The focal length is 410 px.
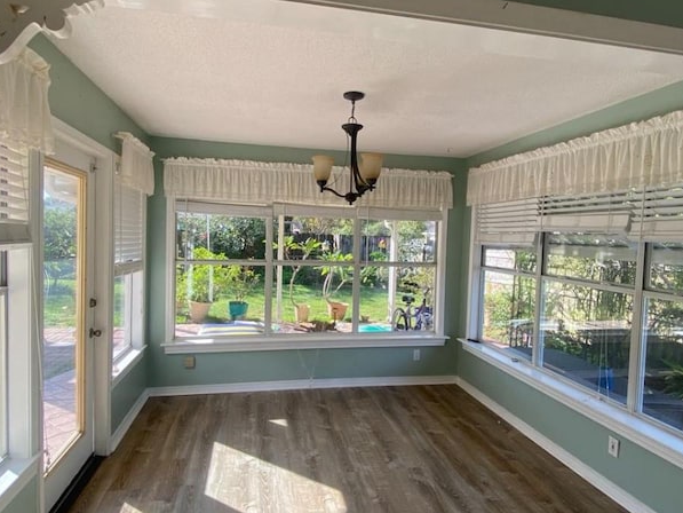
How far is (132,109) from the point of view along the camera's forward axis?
2.97m

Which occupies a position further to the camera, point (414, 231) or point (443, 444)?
point (414, 231)

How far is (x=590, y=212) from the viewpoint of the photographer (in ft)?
9.45

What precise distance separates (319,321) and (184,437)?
1691 millimetres

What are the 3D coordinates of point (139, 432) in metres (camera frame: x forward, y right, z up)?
(3.15, -1.56, -1.35)

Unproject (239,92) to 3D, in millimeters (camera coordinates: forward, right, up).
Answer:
(2550, -631, 1016)

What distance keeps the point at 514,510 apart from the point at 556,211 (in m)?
2.07

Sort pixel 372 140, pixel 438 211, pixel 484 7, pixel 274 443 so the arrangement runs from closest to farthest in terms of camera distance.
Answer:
1. pixel 484 7
2. pixel 274 443
3. pixel 372 140
4. pixel 438 211

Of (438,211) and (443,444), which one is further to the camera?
(438,211)

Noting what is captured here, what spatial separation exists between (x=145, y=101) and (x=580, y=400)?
3.56 meters

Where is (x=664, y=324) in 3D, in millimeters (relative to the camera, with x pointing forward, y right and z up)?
(2419, 1859, -393)

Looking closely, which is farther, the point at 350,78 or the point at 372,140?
the point at 372,140

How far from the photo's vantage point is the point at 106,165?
2697mm

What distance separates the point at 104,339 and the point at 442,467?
96.1 inches

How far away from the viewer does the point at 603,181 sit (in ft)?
8.69

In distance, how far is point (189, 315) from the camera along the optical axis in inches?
157

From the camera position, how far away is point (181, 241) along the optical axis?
3.89 m

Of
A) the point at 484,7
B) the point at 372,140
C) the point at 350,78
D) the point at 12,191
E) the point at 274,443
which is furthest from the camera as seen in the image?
the point at 372,140

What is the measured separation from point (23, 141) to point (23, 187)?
0.93 feet

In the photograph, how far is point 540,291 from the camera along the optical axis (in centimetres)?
339

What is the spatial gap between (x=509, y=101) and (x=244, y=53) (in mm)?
1662

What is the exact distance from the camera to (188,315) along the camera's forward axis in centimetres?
399

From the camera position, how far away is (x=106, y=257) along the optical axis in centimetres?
271
